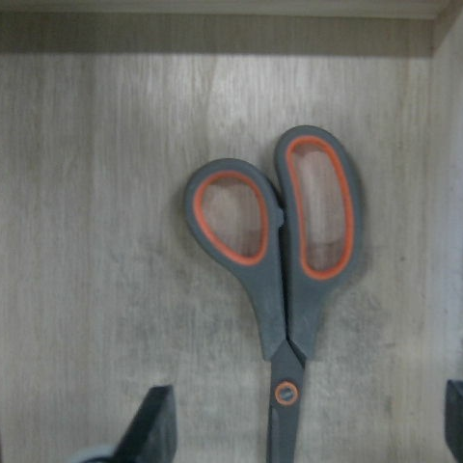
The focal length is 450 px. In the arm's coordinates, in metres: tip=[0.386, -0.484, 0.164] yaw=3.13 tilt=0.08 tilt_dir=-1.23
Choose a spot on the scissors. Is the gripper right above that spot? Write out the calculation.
Scissors: at (284, 274)
Going straight down, the gripper lands at: (303, 357)
Gap right in the image ≈ -0.008 m
Gap up in the image ≈ 0.037 m
Image right, in the arm's axes = (cos(yaw), sin(yaw)) = (cos(3.13), sin(3.13)) = (-1.000, 0.012)
Image up, in the arm's axes = (-sin(yaw), cos(yaw)) = (-0.012, -1.000)
Move = gap right × image right + gap up × image up = -0.008 × (-1.000, 0.012) + 0.037 × (-0.012, -1.000) = (0.008, -0.037) m
Goal = tip + move = (0.386, -0.484) + (0.008, -0.037) = (0.394, -0.521) m
Length of the move = √(0.008² + (-0.037)²) = 0.038 m
Lined up (within 0.02 m)? 0.038 ≥ 0.02, so no
